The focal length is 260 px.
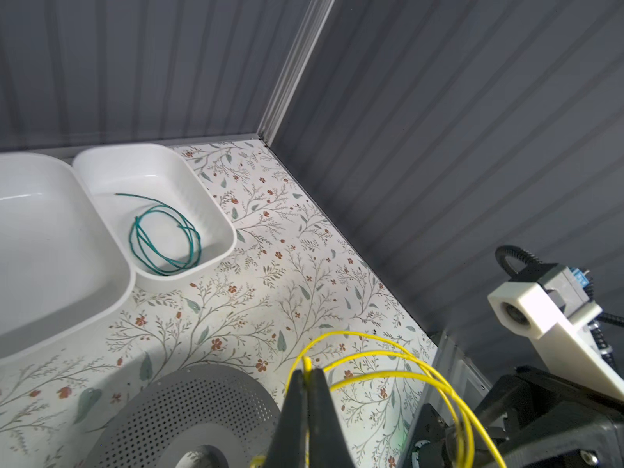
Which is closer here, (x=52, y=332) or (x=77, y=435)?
(x=77, y=435)

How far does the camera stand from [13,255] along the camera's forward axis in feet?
1.053

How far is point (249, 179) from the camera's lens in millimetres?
639

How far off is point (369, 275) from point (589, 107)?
1.546 ft

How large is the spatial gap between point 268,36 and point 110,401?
2.222 ft

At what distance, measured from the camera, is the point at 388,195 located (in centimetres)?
65.8

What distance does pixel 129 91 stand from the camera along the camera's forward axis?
47.3 cm

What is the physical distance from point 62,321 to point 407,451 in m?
0.539

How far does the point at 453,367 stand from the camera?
620mm

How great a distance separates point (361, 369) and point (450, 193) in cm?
38.8

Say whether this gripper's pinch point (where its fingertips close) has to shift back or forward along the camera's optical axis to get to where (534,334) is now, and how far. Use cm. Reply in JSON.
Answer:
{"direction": "forward", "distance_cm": 9.5}

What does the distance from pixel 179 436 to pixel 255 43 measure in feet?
2.195

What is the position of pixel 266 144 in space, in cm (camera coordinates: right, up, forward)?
(-14.6, 26.7, 83.1)

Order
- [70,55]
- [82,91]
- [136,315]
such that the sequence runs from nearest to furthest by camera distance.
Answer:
[136,315]
[70,55]
[82,91]

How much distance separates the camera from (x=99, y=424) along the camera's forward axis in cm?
28.0

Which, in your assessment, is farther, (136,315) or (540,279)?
(136,315)

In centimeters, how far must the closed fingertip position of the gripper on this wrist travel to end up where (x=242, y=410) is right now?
25.8

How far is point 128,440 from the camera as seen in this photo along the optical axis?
23.8 cm

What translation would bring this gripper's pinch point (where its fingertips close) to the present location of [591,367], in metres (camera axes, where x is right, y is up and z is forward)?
(0.186, -0.031, 0.083)

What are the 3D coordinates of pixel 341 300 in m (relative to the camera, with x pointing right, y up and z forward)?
(0.063, -0.133, 0.565)

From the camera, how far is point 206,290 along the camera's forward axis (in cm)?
42.6

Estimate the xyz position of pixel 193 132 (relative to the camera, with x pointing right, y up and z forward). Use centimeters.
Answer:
(-29.5, 23.5, 64.4)

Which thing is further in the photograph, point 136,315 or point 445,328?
point 445,328

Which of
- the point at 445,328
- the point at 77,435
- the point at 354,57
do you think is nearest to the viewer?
the point at 77,435

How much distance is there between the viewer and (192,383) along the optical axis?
0.288 m

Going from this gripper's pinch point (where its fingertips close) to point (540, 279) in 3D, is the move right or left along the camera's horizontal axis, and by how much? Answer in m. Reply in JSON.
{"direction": "right", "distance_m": 0.158}

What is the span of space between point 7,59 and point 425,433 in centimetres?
82.7
